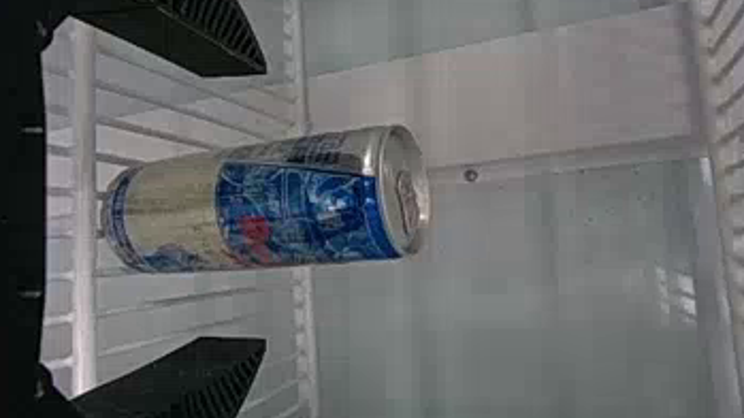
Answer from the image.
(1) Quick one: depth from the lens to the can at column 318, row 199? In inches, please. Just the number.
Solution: 6.4
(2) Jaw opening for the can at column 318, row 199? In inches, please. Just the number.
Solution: 1.9
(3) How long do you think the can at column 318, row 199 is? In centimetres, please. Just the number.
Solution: 13.9
